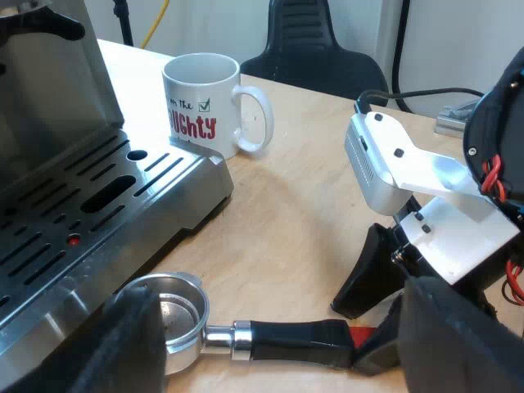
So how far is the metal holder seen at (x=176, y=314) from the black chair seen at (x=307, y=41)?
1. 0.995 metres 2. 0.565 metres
1.
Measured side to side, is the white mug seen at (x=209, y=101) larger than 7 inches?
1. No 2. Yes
1.
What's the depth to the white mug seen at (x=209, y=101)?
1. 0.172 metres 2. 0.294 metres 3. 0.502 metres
3.
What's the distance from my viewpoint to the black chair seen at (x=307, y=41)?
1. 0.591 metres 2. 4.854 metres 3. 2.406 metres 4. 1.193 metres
4.
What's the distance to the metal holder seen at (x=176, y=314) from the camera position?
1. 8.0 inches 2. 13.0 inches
2.
